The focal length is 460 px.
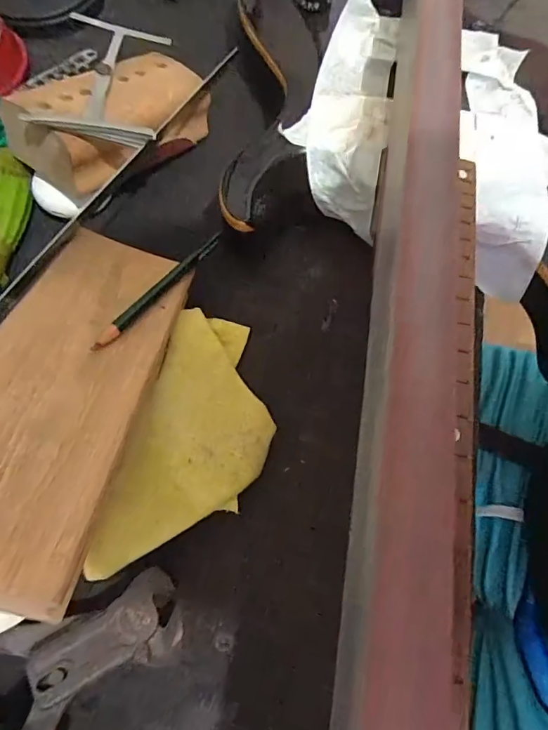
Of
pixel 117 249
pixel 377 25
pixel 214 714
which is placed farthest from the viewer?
pixel 377 25

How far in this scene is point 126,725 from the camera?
8.86 inches

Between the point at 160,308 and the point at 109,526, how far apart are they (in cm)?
12.2

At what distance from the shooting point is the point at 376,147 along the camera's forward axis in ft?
0.936

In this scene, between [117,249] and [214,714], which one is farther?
[117,249]

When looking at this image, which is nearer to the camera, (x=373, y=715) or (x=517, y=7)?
(x=373, y=715)

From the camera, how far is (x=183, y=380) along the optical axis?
0.869 ft

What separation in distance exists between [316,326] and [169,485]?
0.458 ft

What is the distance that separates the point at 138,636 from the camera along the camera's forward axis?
0.696 feet

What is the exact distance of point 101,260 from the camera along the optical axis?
10.80 inches

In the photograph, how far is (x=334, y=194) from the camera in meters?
0.303

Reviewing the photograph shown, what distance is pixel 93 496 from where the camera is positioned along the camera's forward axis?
182 mm

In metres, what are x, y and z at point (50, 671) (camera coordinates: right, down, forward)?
(-0.097, 0.132, 0.198)

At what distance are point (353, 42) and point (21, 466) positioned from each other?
34.0 centimetres

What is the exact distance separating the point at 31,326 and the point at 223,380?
105 millimetres

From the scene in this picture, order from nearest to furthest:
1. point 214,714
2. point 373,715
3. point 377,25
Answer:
point 373,715 < point 214,714 < point 377,25

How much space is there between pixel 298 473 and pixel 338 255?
0.152m

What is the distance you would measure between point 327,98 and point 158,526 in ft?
0.948

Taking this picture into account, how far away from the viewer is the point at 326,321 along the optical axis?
0.310 m

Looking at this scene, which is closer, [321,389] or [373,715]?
[373,715]

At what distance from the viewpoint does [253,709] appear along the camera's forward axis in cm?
21.8

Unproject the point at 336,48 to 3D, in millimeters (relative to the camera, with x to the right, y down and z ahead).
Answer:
(43, -221, 321)

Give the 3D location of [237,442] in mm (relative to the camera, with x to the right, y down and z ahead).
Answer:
(-20, 43, 256)
